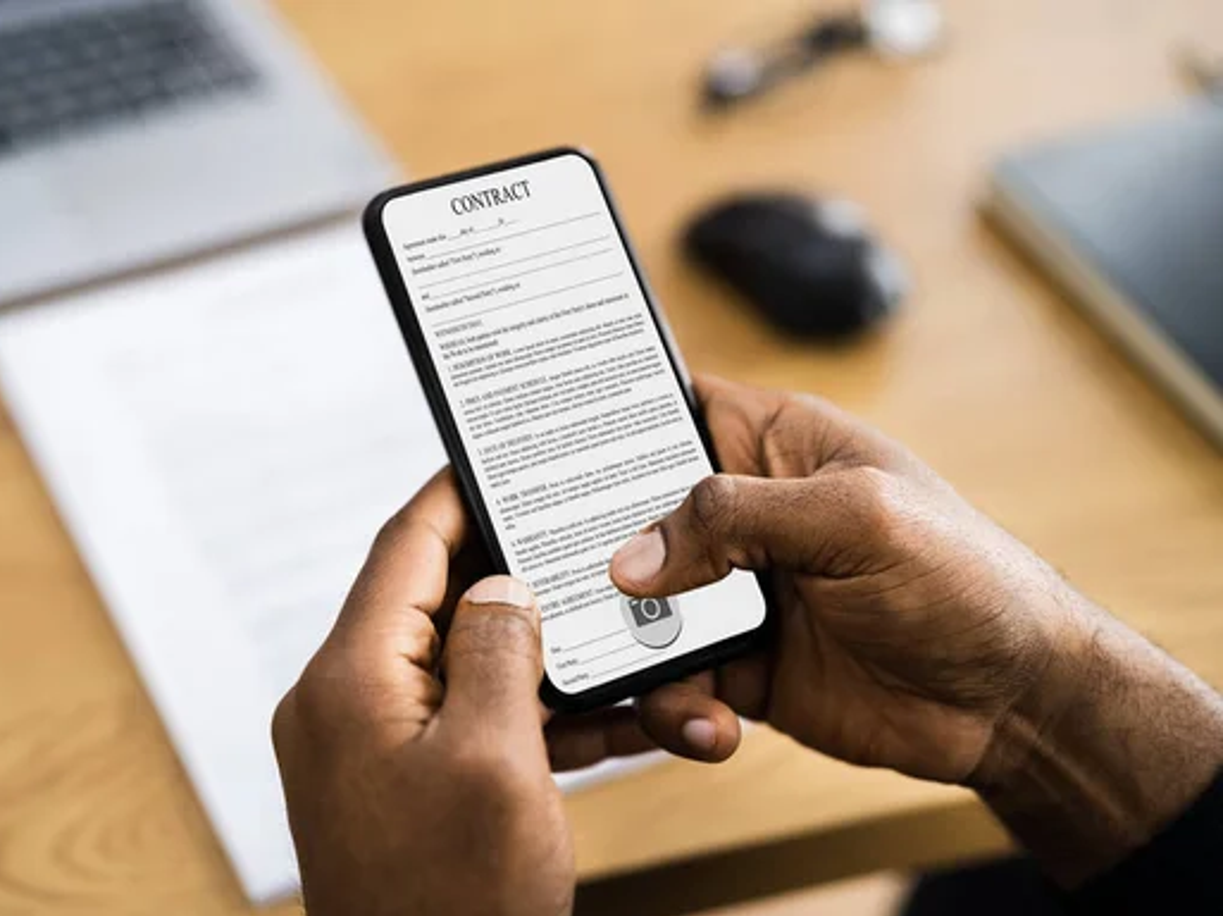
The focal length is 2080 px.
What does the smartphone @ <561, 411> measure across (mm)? The smartphone @ <561, 411>: about 73 millimetres.
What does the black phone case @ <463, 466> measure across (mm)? The black phone case @ <463, 466>: about 74 millimetres.
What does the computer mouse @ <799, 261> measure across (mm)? The computer mouse @ <799, 261>: about 50 millimetres.
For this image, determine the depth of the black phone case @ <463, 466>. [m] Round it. 0.61 metres from the camera.
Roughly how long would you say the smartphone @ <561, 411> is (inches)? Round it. close to 6 inches
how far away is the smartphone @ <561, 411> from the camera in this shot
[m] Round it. Looks like 0.62 metres.
